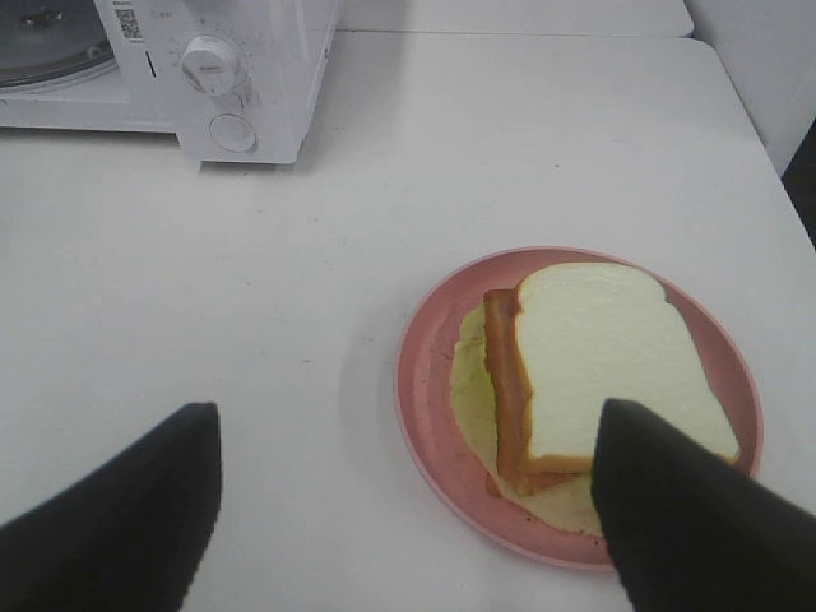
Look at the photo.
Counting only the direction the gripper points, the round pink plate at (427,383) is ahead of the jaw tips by 234 millimetres.
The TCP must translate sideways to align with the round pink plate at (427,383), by 17 millimetres to the right.
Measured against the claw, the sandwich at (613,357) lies right.
